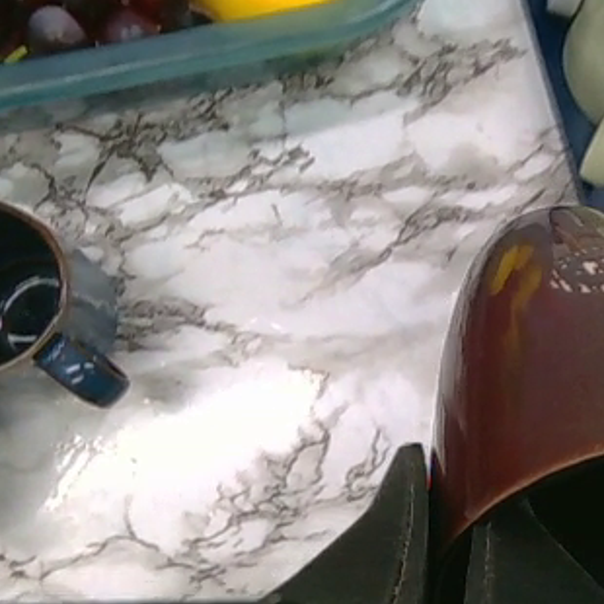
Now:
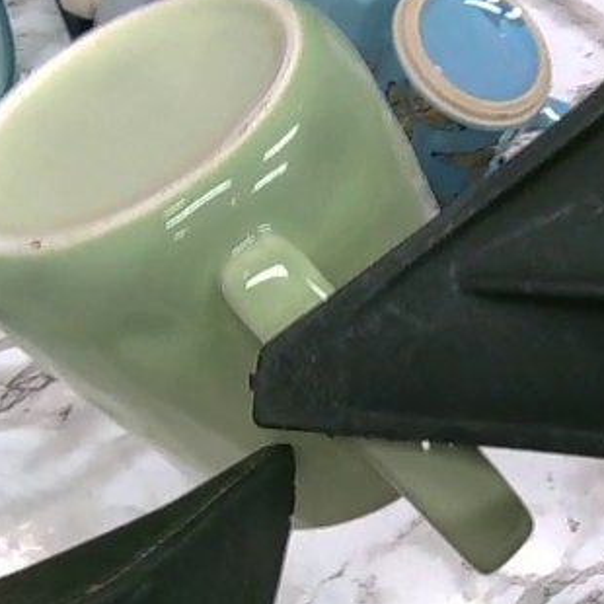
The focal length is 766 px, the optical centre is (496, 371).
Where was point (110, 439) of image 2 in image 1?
hidden
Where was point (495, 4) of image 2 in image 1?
out of view
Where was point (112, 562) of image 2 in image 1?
on the gripper
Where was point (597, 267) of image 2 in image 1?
out of view
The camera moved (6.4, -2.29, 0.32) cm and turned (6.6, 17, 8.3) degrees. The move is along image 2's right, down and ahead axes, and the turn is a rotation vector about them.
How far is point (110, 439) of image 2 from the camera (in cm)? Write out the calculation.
Same point in image 1: hidden, so can't triangulate
Depth ≈ 35.6 cm
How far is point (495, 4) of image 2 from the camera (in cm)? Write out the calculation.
Same point in image 1: out of view, so can't triangulate
Depth ≈ 37.5 cm
